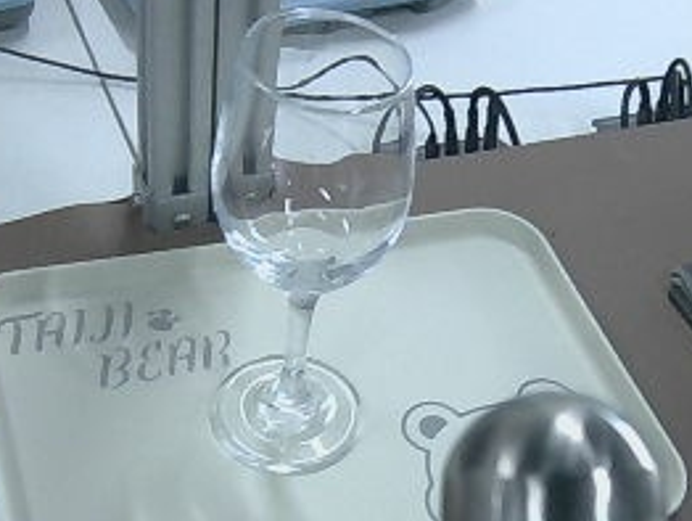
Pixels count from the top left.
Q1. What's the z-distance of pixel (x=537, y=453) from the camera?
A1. Roughly 10.0 centimetres

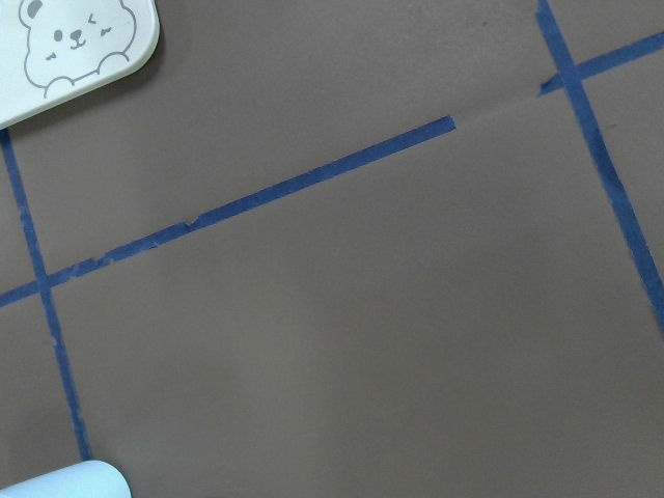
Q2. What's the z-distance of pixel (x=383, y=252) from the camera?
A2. Roughly 31.1 centimetres

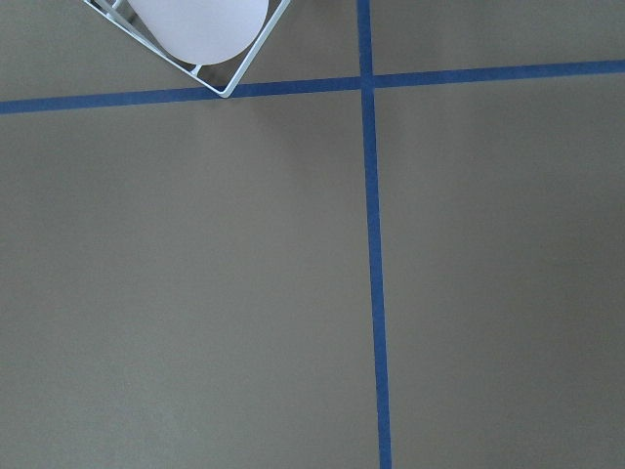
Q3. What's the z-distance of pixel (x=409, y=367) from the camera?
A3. Roughly 37.2 centimetres

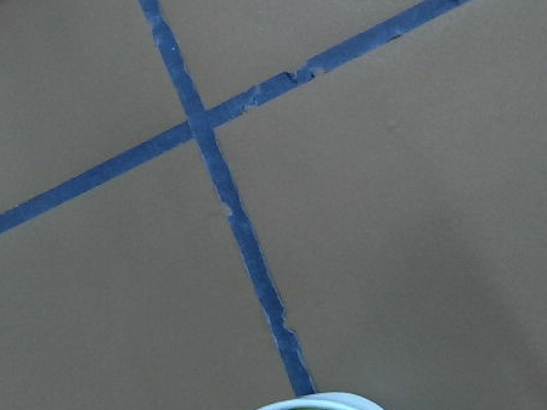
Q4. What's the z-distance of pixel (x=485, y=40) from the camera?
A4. Roughly 24.8 centimetres

